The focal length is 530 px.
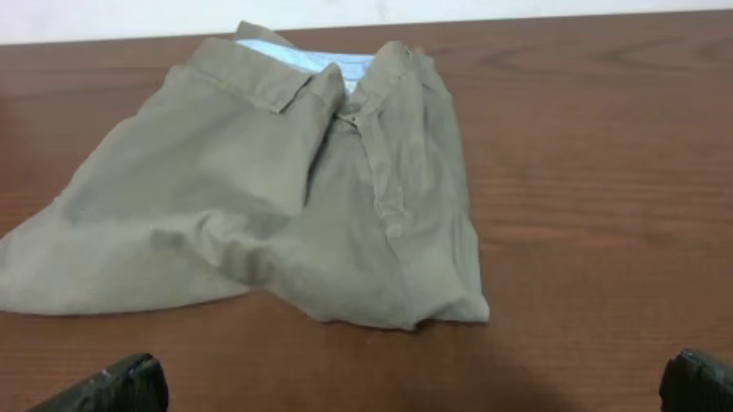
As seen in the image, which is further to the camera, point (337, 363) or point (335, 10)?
point (335, 10)

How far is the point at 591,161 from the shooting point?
14.62 inches

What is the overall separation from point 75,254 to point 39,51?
0.46 metres

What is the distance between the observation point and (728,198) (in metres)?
0.33

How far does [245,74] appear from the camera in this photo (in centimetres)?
42.1

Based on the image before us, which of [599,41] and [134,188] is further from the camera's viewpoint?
[599,41]

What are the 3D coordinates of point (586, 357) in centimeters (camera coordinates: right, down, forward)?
(11.0, 7.6, 25.7)

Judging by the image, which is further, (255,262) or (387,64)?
(387,64)

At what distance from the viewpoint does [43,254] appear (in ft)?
0.98

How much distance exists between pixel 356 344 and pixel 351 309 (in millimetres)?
25

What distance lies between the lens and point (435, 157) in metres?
0.35

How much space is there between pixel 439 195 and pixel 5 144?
1.296 ft

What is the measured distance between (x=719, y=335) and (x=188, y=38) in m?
0.59

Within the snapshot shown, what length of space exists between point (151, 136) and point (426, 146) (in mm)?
182

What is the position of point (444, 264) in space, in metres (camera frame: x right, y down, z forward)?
(0.040, 0.029, 0.263)

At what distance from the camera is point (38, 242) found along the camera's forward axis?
0.988 feet

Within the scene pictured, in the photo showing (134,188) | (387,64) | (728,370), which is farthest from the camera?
(387,64)

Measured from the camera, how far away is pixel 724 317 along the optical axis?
26.3 cm

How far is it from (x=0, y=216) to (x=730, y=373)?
45.5 cm

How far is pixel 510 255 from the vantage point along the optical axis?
12.35 inches

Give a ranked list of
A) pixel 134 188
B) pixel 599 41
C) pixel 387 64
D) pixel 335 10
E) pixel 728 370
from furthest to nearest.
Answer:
1. pixel 335 10
2. pixel 599 41
3. pixel 387 64
4. pixel 134 188
5. pixel 728 370

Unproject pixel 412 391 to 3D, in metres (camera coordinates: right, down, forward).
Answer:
(0.023, 0.089, 0.257)

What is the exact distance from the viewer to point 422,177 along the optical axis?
1.063 feet
